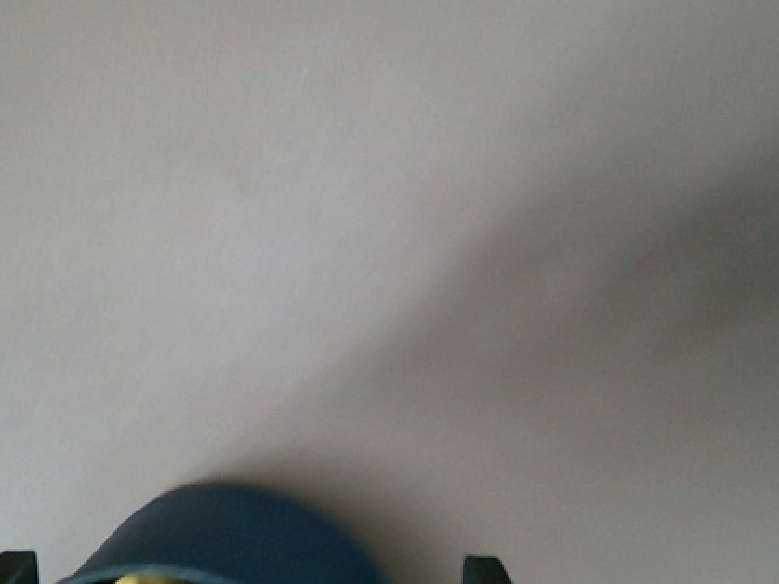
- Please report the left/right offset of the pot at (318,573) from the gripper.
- Right: 1.8 centimeters.
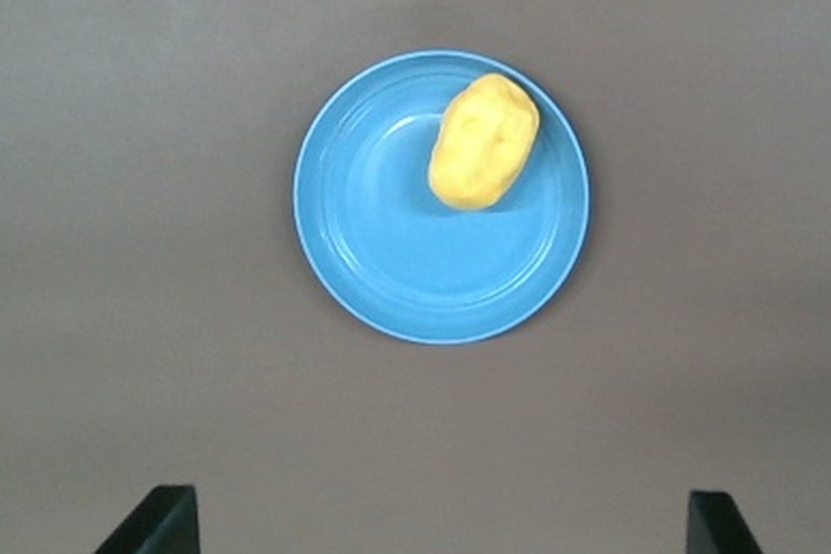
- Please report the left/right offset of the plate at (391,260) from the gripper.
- Left: 6.5 centimeters.
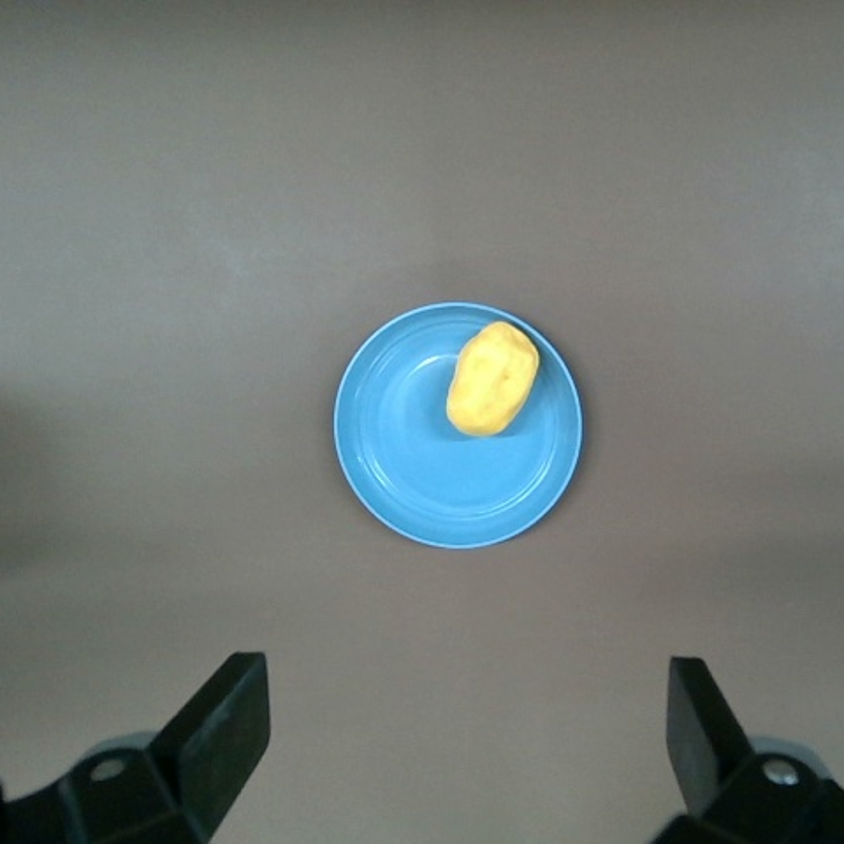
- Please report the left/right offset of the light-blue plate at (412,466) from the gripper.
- Left: 7.5 centimeters.
